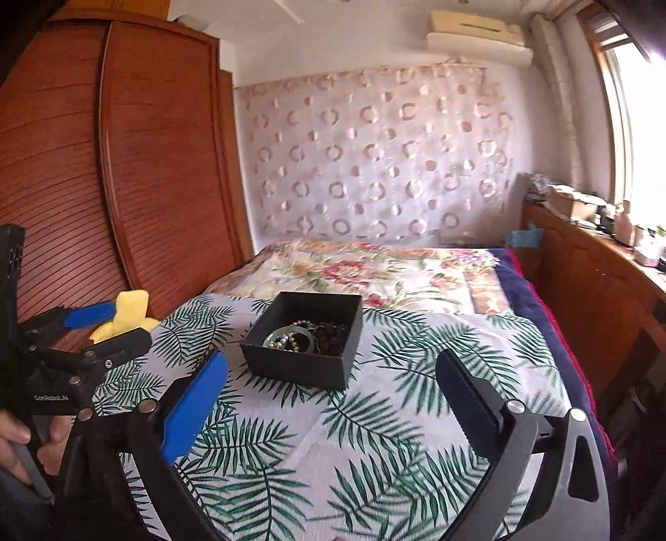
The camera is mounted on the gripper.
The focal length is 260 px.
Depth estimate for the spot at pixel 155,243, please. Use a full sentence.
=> The estimated depth of the spot at pixel 155,243 from the camera is 85.7cm.
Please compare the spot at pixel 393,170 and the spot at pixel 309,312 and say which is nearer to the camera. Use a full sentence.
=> Between the spot at pixel 393,170 and the spot at pixel 309,312, the one more in the foreground is the spot at pixel 309,312.
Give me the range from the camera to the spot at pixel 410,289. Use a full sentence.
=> The z-distance from the camera to the spot at pixel 410,289 is 101.0cm.
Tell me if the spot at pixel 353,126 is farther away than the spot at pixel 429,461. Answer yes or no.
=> Yes.
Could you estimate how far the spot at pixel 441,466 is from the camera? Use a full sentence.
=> The spot at pixel 441,466 has a depth from the camera of 17.3cm.
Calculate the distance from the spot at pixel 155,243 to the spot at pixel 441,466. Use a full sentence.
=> A string stretched from the spot at pixel 155,243 to the spot at pixel 441,466 would measure 111.3cm.
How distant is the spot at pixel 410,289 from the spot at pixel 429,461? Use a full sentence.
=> A string stretched from the spot at pixel 429,461 to the spot at pixel 410,289 would measure 86.9cm.
